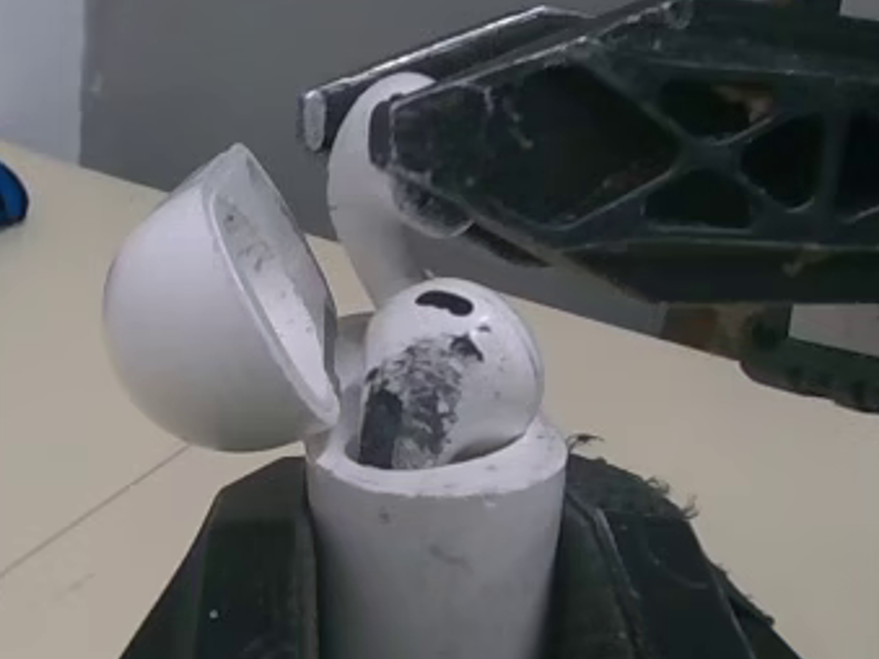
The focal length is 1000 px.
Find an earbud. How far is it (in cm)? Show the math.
Position in the image: (455, 377)
Opposite edges: (366, 369), (542, 384)
Apparent span = √((542 − 366)² + (384 − 369)²) = 177 px
Real span ≈ 1.4 cm
Depth = focal length × real span / apparent span = 1000 × 1.4 / 177 = 7.9 cm
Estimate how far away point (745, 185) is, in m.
0.086
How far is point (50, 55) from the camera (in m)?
0.868
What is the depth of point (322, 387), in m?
0.077
